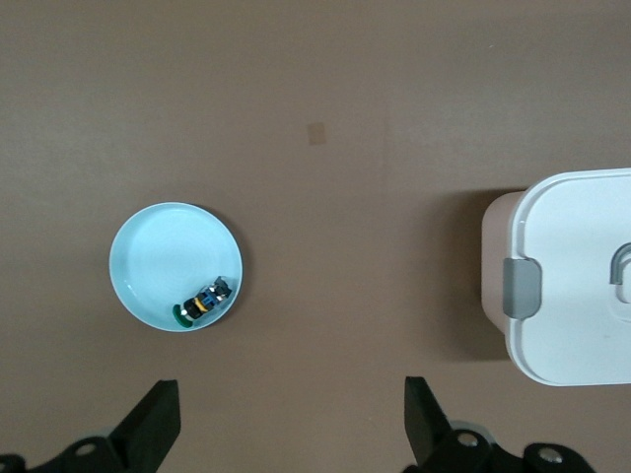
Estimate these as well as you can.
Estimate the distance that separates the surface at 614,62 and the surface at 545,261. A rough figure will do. About 34 centimeters
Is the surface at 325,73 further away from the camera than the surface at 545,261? Yes
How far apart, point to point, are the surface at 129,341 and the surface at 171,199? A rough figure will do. About 22 centimeters
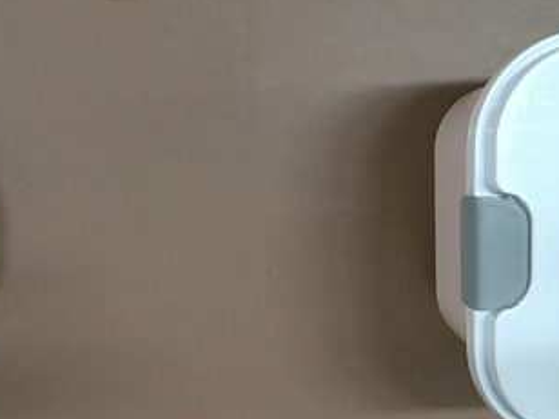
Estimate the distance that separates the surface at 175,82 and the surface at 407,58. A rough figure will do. About 18 centimeters
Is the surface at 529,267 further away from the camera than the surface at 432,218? No
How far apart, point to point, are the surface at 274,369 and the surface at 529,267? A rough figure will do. About 23 centimeters
